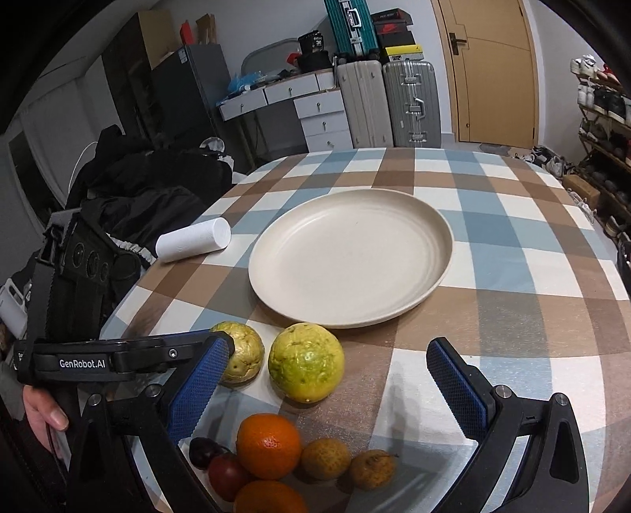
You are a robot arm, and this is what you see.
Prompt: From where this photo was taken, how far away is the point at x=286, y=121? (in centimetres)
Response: About 191.8 cm.

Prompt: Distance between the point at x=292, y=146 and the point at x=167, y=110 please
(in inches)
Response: It's about 53.3 in.

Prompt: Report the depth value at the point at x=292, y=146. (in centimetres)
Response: 211.2 cm or so.

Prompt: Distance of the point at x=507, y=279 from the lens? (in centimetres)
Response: Approximately 18.5 cm.

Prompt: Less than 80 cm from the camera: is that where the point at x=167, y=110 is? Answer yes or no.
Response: no

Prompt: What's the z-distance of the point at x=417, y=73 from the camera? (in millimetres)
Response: Depth: 1124 mm.

